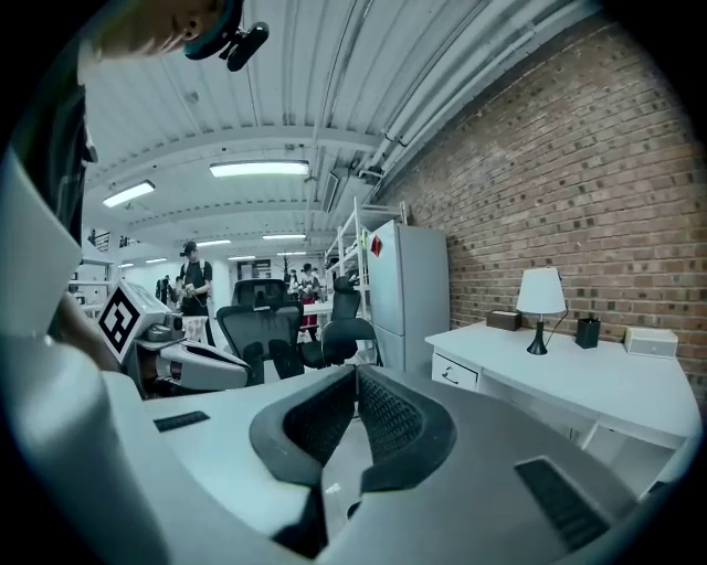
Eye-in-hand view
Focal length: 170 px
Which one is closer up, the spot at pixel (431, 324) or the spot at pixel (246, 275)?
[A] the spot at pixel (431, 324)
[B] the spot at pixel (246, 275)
A
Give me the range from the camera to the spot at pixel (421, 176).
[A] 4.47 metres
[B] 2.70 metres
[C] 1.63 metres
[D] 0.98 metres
C
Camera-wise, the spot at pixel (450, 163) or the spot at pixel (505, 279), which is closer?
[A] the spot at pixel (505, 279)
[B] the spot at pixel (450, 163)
A
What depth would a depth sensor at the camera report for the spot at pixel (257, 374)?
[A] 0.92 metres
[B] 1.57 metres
A
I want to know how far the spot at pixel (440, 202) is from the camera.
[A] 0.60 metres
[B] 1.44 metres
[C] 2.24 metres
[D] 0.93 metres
B
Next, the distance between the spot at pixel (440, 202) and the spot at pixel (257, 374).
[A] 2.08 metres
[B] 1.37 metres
A
